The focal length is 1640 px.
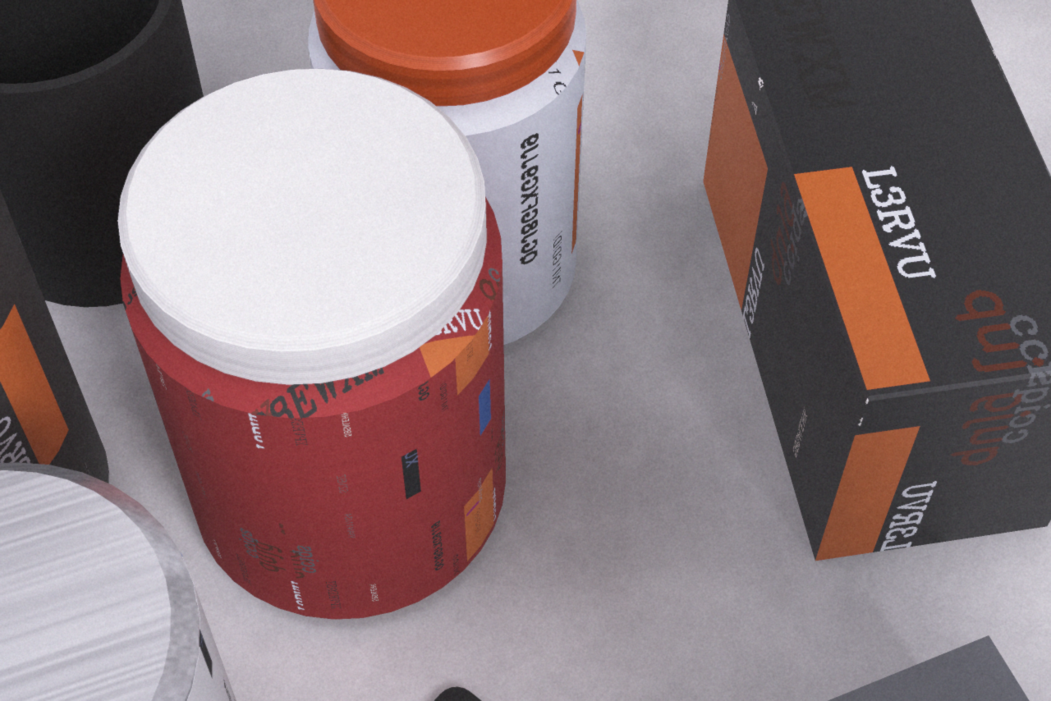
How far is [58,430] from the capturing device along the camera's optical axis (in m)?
0.369

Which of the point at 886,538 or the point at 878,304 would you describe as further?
the point at 886,538

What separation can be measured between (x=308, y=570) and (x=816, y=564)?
125mm

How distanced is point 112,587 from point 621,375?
18.7cm

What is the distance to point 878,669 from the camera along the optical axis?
388 mm

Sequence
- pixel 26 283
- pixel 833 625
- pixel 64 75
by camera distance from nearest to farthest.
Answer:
pixel 26 283
pixel 833 625
pixel 64 75

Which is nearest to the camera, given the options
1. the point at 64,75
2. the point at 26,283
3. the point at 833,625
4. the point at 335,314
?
the point at 335,314

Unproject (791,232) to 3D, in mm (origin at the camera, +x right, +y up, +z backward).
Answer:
(62, 28, -385)

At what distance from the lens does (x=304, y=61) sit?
500mm

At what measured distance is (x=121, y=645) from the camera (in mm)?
272

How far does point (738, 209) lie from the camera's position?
434mm

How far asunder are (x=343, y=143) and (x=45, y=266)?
0.461ft

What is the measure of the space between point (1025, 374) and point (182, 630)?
18.3 cm

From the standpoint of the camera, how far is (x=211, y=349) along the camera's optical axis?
1.009 ft

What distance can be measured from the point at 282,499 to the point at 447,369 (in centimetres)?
4.9

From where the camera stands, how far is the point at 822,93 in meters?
0.393

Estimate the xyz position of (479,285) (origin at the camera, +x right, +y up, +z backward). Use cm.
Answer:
(-0.9, 1.3, -32.9)

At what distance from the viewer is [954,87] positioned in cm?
39.4

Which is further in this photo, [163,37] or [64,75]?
[64,75]

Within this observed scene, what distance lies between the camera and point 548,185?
0.392m

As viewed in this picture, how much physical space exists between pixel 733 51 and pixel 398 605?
0.162 meters

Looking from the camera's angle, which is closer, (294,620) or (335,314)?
(335,314)

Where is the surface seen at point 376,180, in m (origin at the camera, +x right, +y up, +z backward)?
(-0.029, 0.034, -0.323)
